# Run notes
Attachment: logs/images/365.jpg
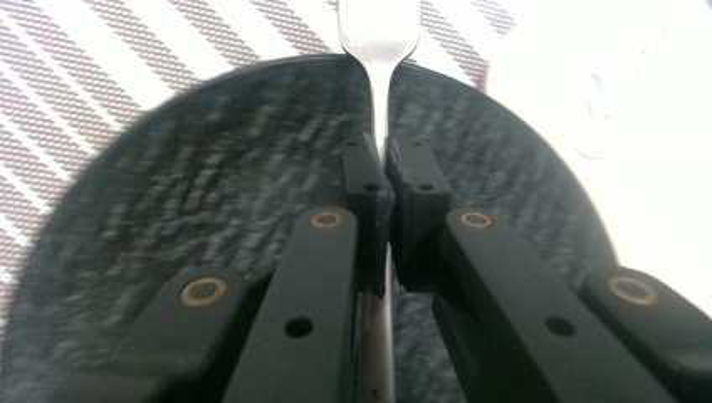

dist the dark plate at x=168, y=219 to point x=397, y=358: 95 millimetres.
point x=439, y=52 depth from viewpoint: 148 millimetres.
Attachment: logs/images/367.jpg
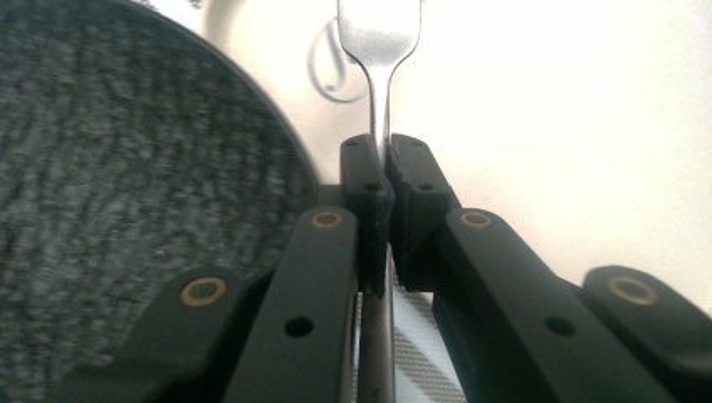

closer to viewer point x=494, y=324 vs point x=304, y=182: Point x=494, y=324.
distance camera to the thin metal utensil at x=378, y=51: 117 millimetres.
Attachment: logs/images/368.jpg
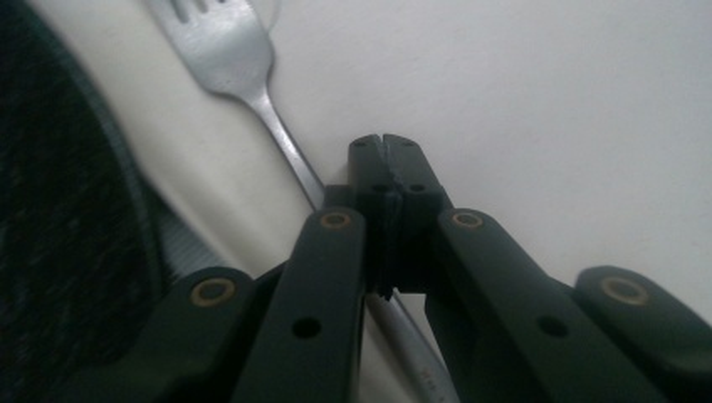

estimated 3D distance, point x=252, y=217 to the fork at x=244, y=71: 41 millimetres.
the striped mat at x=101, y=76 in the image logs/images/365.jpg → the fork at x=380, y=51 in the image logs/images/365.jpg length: 105 millimetres.
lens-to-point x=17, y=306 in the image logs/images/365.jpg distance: 110 millimetres.
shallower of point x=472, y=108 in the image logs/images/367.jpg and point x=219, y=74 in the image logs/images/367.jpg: Point x=219, y=74 in the image logs/images/367.jpg.
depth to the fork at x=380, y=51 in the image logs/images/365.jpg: 116 millimetres.
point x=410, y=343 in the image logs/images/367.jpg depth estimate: 153 millimetres.
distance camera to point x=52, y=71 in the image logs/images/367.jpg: 122 millimetres.
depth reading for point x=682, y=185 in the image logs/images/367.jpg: 175 millimetres.
